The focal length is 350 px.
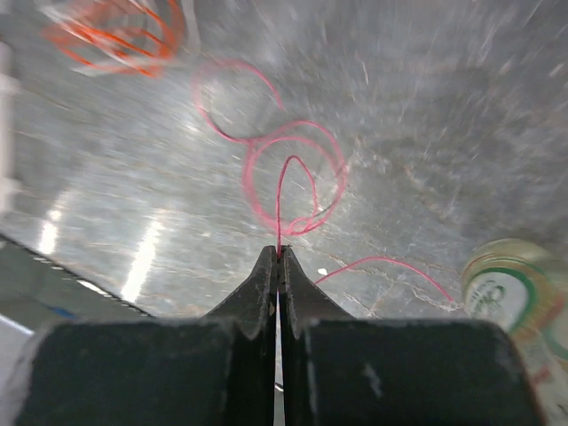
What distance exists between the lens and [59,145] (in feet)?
0.885

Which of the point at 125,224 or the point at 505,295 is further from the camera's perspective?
the point at 125,224

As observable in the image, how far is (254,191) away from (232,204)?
2.1cm

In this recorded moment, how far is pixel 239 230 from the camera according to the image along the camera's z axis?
27.6 cm

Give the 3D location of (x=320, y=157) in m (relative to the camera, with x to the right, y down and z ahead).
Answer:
(0.026, -0.038, 0.235)

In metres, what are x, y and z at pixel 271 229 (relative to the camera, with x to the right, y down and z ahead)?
(-0.009, 0.012, 0.269)

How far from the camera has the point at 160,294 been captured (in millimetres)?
328

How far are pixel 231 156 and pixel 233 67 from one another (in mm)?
59

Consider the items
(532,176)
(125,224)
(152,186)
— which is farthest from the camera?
(125,224)

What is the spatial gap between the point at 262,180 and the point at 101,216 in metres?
0.150

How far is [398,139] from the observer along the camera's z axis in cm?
22.0

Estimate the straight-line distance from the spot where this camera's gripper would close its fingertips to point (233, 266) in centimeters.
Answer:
15.3

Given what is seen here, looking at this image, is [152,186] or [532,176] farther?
[152,186]

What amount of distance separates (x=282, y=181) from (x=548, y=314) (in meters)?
0.170

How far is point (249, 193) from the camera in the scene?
25.8 centimetres

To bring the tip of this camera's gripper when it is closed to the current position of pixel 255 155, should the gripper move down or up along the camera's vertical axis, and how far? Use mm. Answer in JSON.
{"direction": "up", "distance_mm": 59}

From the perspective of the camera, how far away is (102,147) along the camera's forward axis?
0.864 ft

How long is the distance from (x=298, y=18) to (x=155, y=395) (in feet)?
0.697

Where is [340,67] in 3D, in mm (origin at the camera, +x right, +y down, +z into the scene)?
(35, -87, 206)

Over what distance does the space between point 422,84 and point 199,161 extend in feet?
0.513

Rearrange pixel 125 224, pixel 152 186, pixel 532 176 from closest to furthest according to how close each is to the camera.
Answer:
pixel 532 176, pixel 152 186, pixel 125 224

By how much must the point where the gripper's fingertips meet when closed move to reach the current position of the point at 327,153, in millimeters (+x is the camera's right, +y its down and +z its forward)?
(32, -58, 83)

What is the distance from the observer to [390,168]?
22.9 centimetres

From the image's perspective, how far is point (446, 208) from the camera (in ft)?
0.769

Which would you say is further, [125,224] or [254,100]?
[125,224]

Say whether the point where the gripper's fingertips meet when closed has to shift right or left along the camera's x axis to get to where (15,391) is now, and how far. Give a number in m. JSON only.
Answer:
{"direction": "left", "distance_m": 0.021}

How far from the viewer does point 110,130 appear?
0.838 feet
